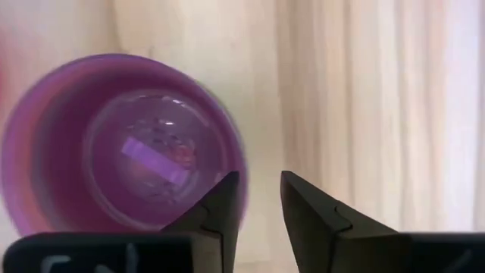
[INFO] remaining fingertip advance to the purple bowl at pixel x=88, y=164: 1.9 in
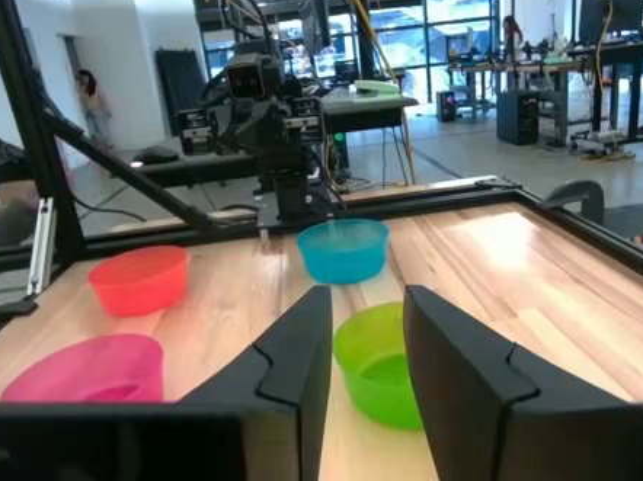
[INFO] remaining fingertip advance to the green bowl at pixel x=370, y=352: 10.1 in
